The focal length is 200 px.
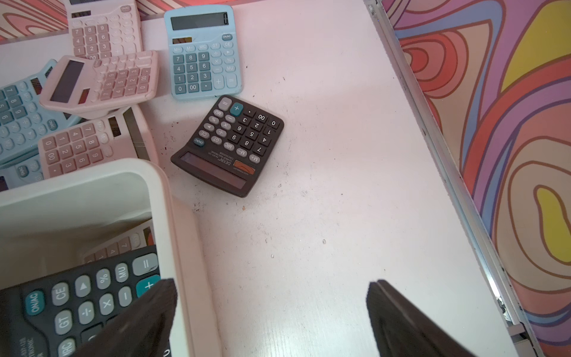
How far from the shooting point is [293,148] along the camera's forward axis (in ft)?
1.074

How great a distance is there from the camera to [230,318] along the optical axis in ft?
0.874

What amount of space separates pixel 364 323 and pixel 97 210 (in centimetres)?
34.8

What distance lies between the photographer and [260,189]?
31.0 cm

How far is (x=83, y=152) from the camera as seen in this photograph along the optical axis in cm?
29.0

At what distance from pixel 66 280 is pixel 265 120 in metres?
0.294

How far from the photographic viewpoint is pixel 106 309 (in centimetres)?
20.1

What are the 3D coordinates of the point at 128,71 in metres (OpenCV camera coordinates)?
(-0.233, -0.157, 0.316)

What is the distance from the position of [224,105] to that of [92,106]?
0.183 m

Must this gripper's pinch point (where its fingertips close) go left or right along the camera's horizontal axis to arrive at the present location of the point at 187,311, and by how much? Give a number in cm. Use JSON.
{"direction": "left", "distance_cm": 6.6}

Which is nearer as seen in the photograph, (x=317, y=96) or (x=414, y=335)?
(x=414, y=335)

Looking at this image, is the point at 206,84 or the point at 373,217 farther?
the point at 206,84

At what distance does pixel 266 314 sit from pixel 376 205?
0.705 feet

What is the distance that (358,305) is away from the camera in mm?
271

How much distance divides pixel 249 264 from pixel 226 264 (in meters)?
0.032

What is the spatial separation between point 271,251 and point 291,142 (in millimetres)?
162

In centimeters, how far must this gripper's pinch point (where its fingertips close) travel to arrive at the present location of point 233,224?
21.2

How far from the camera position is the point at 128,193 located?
0.203 m

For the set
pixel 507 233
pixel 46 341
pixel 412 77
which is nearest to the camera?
pixel 46 341

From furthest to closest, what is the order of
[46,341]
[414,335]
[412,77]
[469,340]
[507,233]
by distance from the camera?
1. [412,77]
2. [507,233]
3. [469,340]
4. [46,341]
5. [414,335]

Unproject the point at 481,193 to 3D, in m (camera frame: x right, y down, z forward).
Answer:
(0.331, 0.023, 0.321)

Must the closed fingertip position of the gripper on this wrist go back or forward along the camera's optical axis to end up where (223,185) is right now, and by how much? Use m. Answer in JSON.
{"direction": "forward", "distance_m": 0.174}

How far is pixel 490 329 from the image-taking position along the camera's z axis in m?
0.267

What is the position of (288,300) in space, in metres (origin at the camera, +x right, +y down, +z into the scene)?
(0.017, 0.156, 0.272)

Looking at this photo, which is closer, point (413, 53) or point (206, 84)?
point (206, 84)

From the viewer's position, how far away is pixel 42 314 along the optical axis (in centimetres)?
19.6

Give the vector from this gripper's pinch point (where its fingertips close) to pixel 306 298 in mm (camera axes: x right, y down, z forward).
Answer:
(41, 102, 178)
